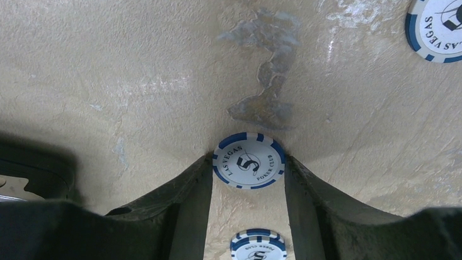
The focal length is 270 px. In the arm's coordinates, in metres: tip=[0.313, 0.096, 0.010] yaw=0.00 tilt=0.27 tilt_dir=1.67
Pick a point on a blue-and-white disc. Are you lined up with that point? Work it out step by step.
Blue-and-white disc: pixel (249, 163)
Going straight down, the gripper lands at: (248, 164)
Offset right in the image: about 0.000 m
Offset up in the image: about 0.001 m
Image right, in the arm's axes = (cos(yaw), sin(yaw)) = (cos(0.00), sin(0.00)) = (1.000, 0.000)
Image up, in the arm's axes = (-sin(yaw), cos(yaw)) = (0.000, 1.000)
Move = offset right * image right + offset up * image up = 0.000 * (1.000, 0.000) + 0.001 * (0.000, 1.000) = (0.000, 0.001) m
Target = tip + move = (0.313, 0.096) + (0.000, 0.001) = (0.313, 0.097) m
Distance to move = sqrt(0.000^2 + 0.001^2) = 0.001 m
Lined up (within 0.02 m)? 0.001 < 0.02, so yes
